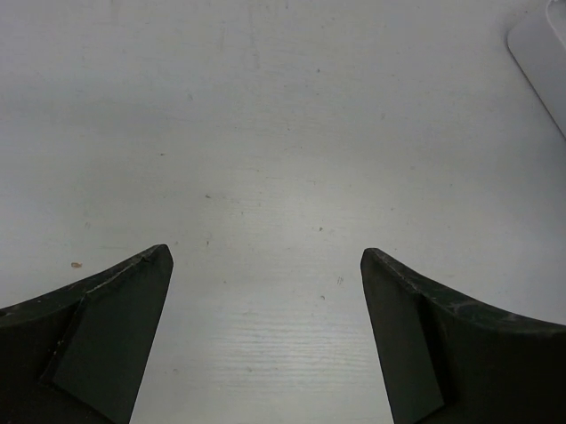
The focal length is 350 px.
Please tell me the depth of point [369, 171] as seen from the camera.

30.4 cm

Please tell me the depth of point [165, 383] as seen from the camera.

24.9 cm

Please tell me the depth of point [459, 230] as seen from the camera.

31.6 cm

